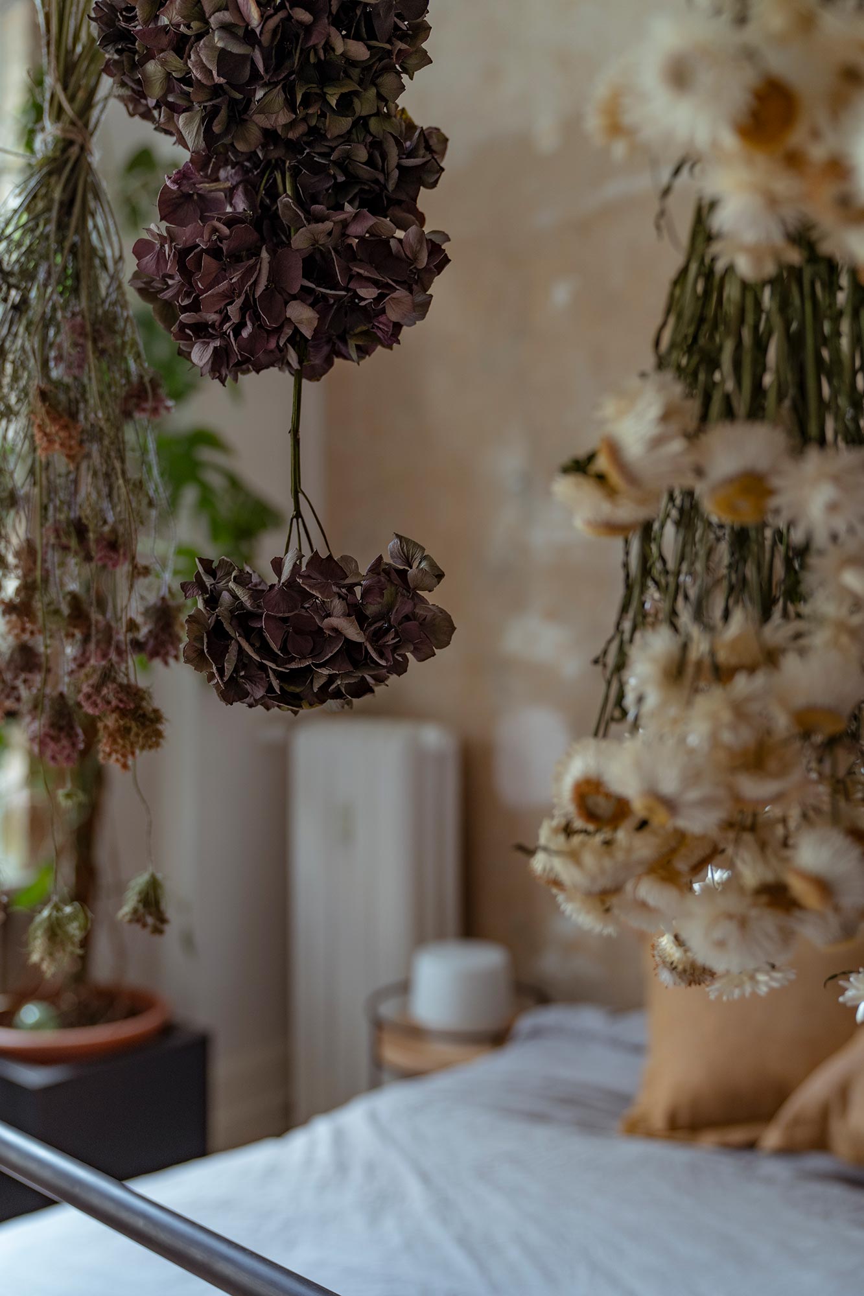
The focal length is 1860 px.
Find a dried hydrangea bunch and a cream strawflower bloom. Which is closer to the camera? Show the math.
Dried hydrangea bunch: pixel (286, 268), depth ≈ 88.3 cm
Cream strawflower bloom: pixel (693, 83), depth ≈ 66.1 cm
Comparison: 66.1 < 88.3
Closer to the camera: cream strawflower bloom
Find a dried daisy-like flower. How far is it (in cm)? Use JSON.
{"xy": [734, 929], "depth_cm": 70.3}
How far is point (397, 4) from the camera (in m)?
0.90
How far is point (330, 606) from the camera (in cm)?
85.7
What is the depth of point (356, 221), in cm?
89.1
